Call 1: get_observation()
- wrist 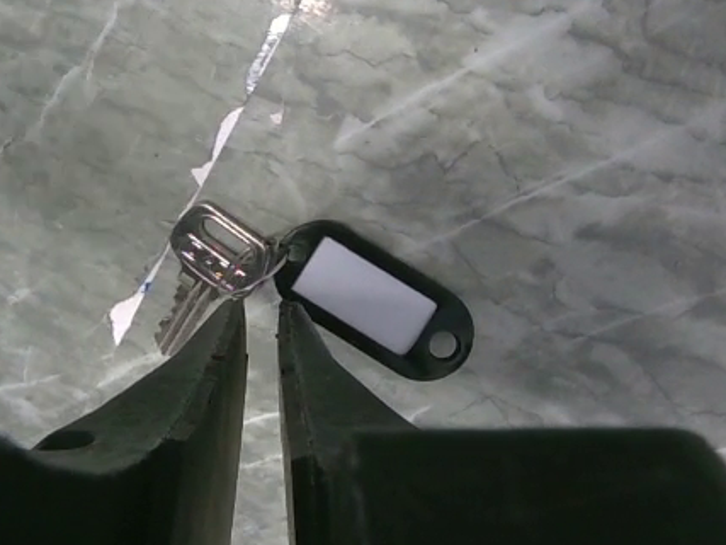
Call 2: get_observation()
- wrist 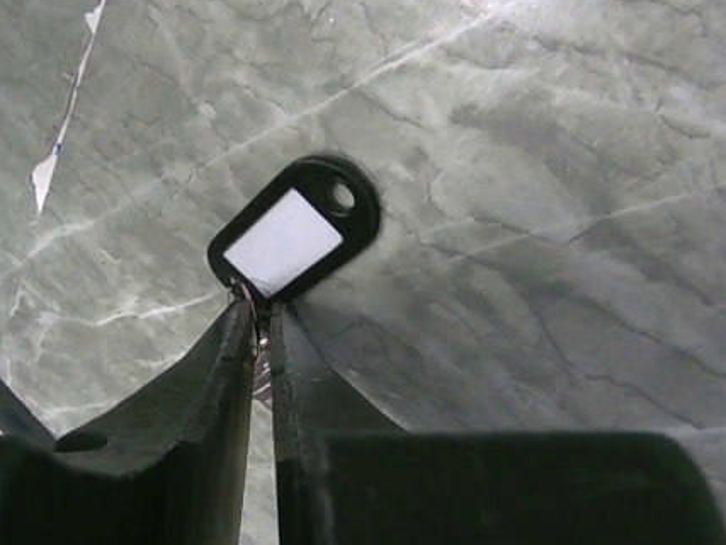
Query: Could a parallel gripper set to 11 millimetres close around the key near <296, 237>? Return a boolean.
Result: false
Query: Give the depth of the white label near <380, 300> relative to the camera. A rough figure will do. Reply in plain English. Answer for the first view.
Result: The depth is 154 millimetres.
